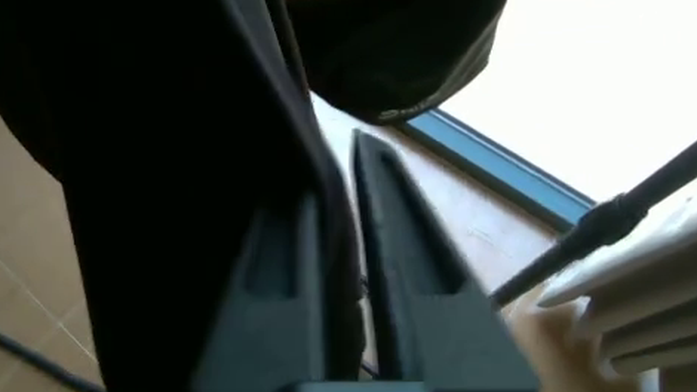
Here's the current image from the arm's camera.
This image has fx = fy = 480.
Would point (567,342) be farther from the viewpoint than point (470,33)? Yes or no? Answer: yes
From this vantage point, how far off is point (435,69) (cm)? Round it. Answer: 55 cm
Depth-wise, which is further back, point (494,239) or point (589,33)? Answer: point (494,239)
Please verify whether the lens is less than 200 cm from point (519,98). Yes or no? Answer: yes
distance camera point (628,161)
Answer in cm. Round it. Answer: 116 cm
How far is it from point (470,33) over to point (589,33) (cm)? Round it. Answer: 59 cm
